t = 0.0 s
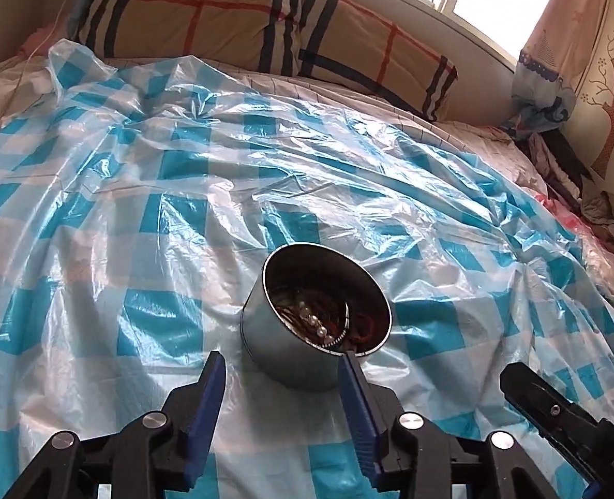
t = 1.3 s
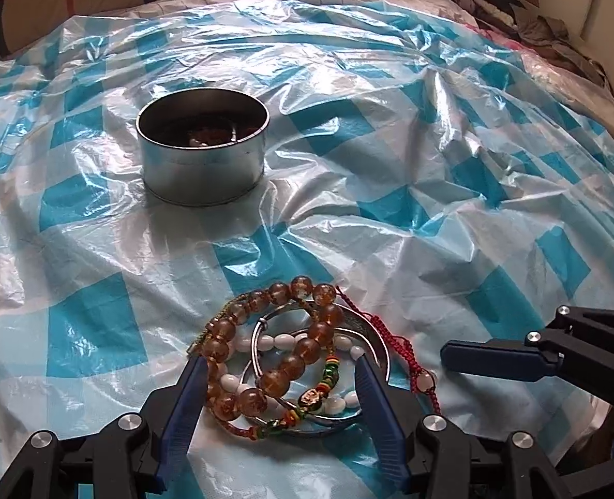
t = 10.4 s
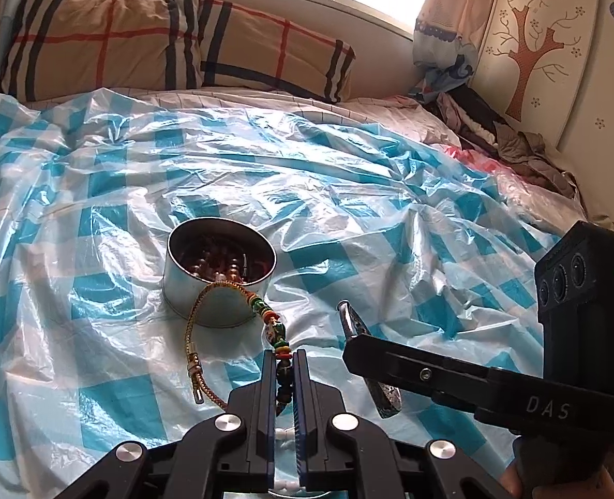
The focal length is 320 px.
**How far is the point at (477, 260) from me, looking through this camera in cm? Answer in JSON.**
{"value_cm": 44.5}

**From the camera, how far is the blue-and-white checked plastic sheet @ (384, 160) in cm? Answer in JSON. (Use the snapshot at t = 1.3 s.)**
{"value_cm": 24.5}

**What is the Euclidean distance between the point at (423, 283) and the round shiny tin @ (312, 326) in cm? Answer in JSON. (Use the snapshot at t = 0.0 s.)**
{"value_cm": 12.8}

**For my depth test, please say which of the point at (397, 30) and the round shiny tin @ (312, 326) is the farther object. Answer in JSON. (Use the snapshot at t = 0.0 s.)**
{"value": "point at (397, 30)"}

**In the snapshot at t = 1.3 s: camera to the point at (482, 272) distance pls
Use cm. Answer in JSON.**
{"value_cm": 16.9}

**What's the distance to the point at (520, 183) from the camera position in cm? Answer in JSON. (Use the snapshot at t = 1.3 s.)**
{"value_cm": 26.1}

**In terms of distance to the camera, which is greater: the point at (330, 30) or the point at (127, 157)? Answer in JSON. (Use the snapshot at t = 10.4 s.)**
{"value": "point at (330, 30)"}

